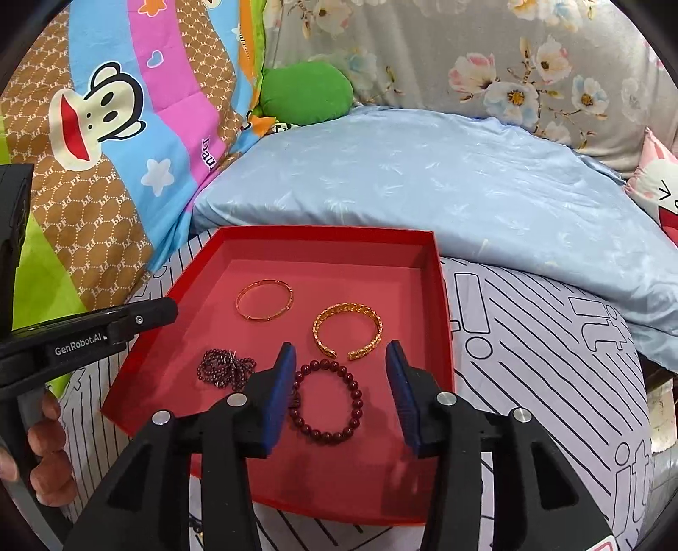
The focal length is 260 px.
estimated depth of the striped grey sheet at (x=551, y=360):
0.176 m.
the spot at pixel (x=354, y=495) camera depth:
0.128 m.
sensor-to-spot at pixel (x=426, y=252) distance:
0.258 m.
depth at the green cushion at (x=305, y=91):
0.702 m.
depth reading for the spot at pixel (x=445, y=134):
0.595 m.
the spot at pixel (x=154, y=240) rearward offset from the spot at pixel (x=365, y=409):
0.150 m.
